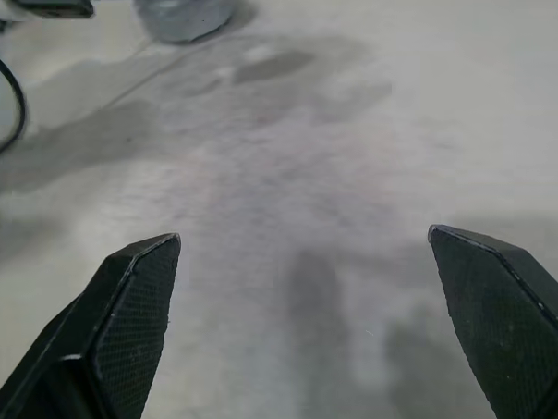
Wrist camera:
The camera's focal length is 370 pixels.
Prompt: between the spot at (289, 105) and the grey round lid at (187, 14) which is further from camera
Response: grey round lid at (187, 14)

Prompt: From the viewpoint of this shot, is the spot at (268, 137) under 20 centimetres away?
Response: No

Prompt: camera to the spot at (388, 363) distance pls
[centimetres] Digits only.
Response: 14.5

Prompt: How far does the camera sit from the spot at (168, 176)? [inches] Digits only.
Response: 9.5

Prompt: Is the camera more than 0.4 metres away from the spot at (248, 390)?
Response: No

